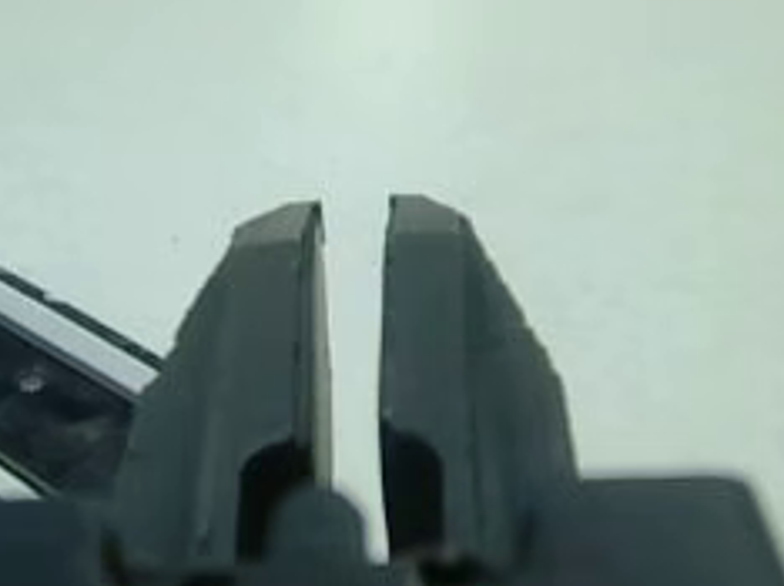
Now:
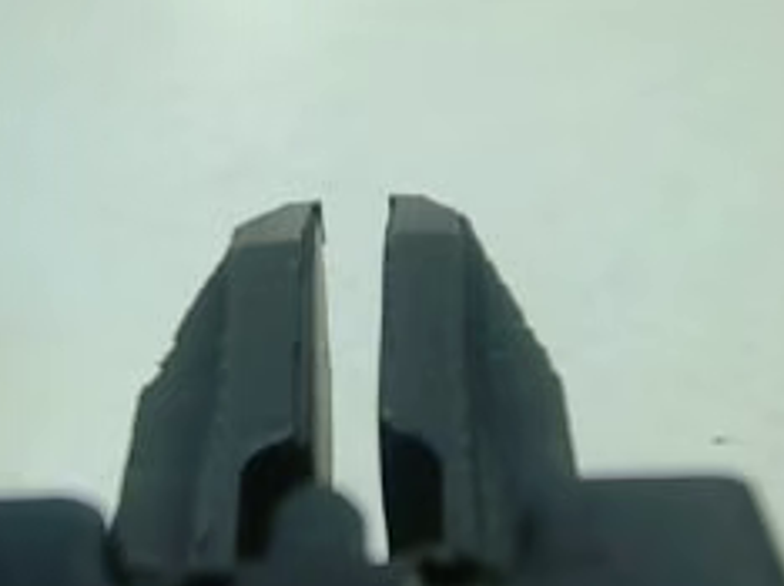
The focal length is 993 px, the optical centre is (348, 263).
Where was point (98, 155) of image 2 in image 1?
[354, 180]
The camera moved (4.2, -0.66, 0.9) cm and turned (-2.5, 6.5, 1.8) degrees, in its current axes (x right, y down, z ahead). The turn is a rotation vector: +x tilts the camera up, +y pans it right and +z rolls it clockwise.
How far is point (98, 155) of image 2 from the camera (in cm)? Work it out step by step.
Same point in image 1: (354, 180)
Lens distortion: small
With the camera's turn undone = (354, 180) rotated by (2.5, -6.5, -1.8) degrees = (237, 137)
Parallax in x = 237 - 98 = 139 px
Pixels from centre = 237 - 348 = -111 px
Depth = (focal length * move right - pixels from centre * move ahead) / parallax = (993 * 4.2 - (-111) * 0.9) / 139 = (4170.6 - (-99.9)) / 139 = 4270.5 / 139 = 30.7 cm
